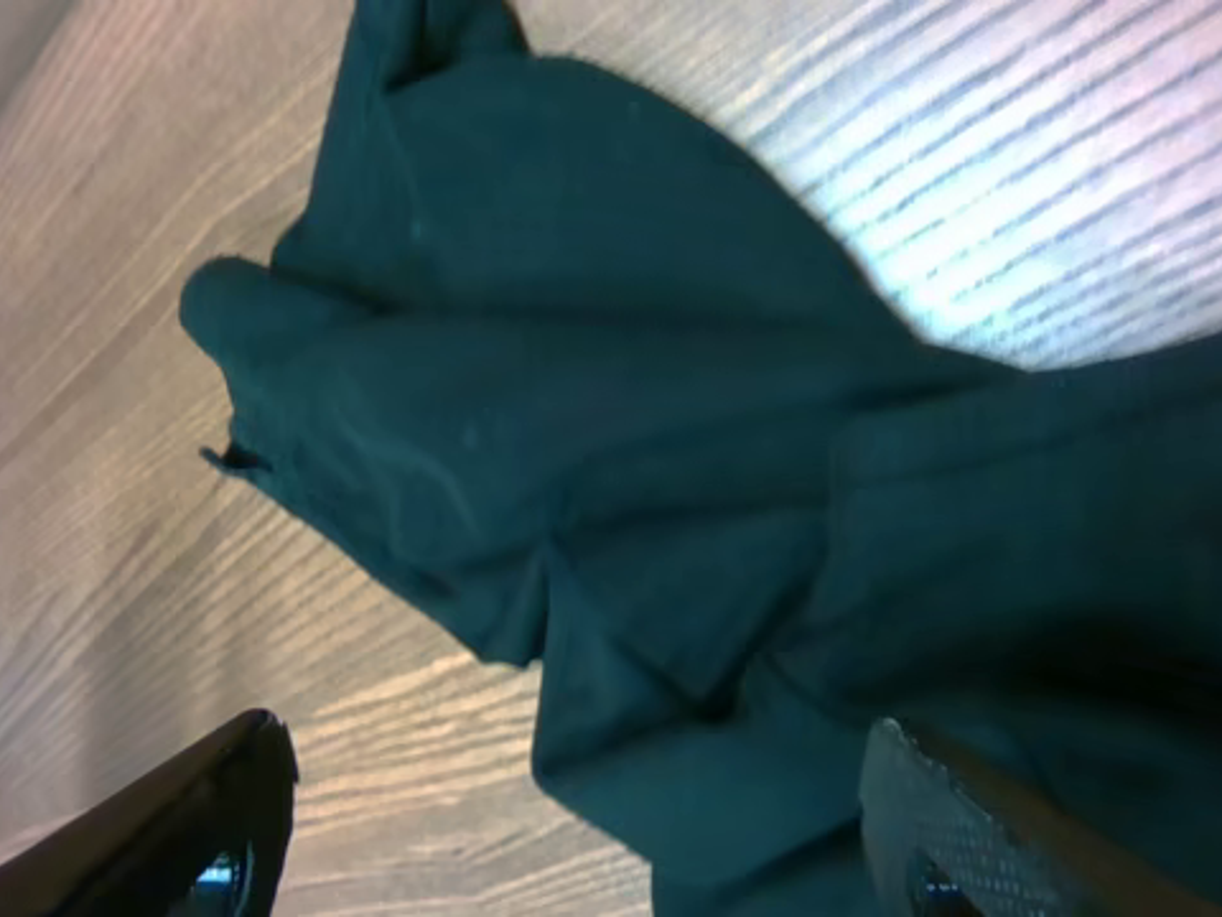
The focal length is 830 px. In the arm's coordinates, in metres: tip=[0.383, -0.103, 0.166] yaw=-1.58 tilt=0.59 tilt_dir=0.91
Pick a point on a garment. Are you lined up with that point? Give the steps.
Garment: at (805, 526)
Going straight down, the gripper lands at: (829, 544)
Error right in the image ≈ -0.006 m
Error up in the image ≈ 0.004 m
Image right, in the arm's axes = (cos(yaw), sin(yaw)) = (cos(-1.58), sin(-1.58)) = (-0.009, -1.000)
Image up, in the arm's axes = (-sin(yaw), cos(yaw)) = (1.000, -0.009)
Move = error right × image right + error up × image up = -0.006 × (-0.009, -1.000) + 0.004 × (1.000, -0.009) = (0.004, 0.006) m
Goal = tip + move = (0.383, -0.103) + (0.004, 0.006) = (0.387, -0.097) m
Length of the move = √(0.004² + 0.006²) = 0.007 m
Lined up (within 0.02 m)? 0.007 < 0.02, so yes
